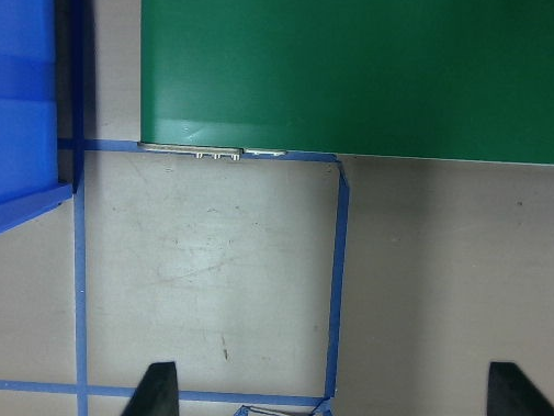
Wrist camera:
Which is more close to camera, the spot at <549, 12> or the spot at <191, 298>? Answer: spot at <549, 12>
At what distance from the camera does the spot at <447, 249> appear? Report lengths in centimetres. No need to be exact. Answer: 46
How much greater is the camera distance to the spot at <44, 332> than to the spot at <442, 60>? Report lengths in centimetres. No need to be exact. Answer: 13
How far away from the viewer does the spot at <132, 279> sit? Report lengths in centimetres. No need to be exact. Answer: 48
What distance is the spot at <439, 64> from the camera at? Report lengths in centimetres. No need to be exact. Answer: 37
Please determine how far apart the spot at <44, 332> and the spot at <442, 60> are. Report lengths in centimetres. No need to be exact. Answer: 43
